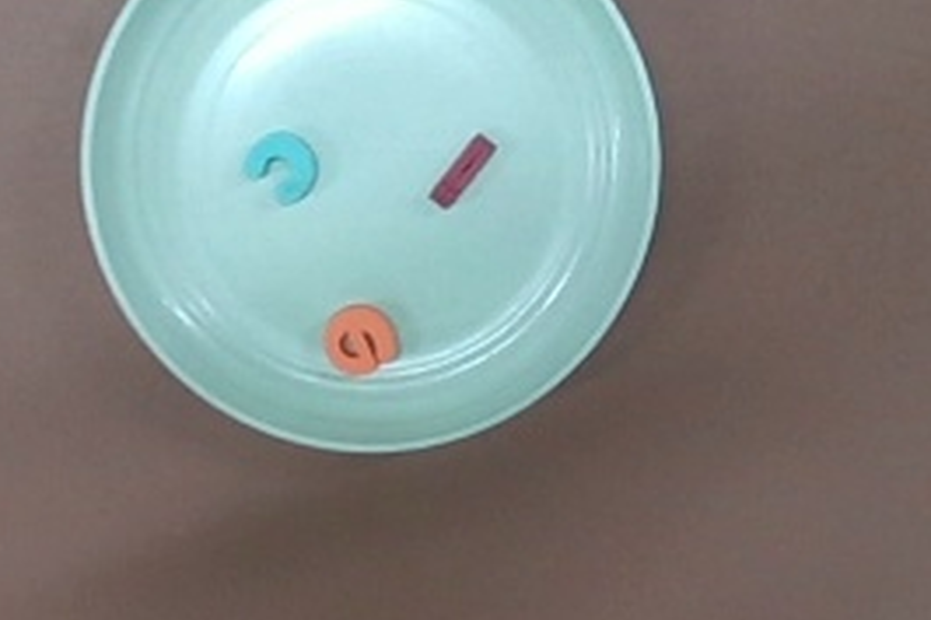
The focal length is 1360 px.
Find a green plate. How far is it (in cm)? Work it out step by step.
Pixel: (386, 5)
Endpoints: (82, 162), (659, 162)
Span in the image = 659 - 82 = 577 px
Physical span: about 19.7 cm
Distance from the camera = focal length * physical span / span in the image = 1360 * 19.7 / 577 = 46.4 cm
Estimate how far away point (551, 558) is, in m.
0.529
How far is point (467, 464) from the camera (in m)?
0.518
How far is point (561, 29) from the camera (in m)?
0.463
